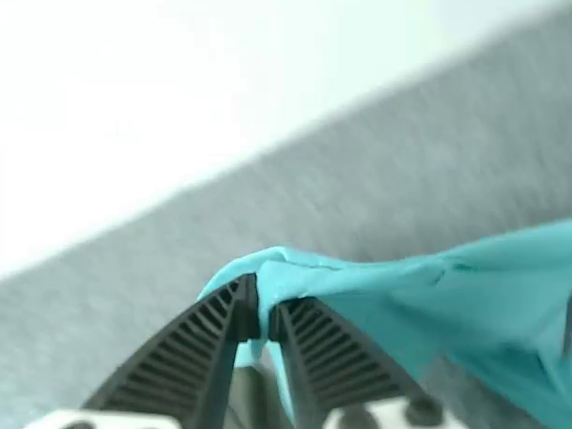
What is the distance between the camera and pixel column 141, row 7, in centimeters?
The camera is 36.5 centimeters from pixel column 141, row 7.
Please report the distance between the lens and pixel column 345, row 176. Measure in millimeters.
Roughly 445 millimeters.
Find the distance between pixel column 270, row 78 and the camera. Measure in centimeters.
About 45.0 centimeters from the camera.
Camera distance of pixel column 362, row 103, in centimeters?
Depth: 49.4 centimeters.
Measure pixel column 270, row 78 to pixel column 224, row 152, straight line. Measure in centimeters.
Close to 10.3 centimeters.
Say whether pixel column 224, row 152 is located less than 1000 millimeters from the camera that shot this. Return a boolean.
true
